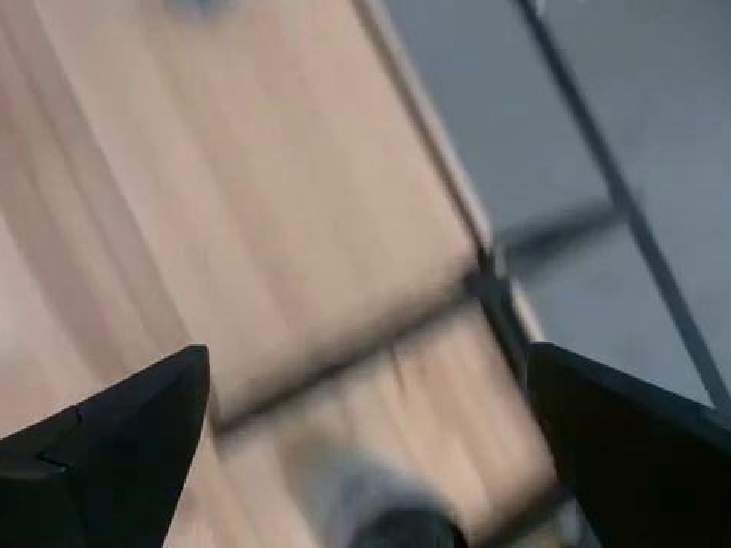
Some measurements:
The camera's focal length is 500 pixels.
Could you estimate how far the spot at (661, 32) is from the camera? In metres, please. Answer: 1.730 metres
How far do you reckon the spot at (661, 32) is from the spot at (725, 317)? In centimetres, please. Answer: 97.1 centimetres
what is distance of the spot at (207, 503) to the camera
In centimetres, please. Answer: 31.9 centimetres
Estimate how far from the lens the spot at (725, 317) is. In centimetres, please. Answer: 167.1 centimetres
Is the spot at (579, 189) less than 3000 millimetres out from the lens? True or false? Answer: true
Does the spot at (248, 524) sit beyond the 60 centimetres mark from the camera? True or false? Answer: false
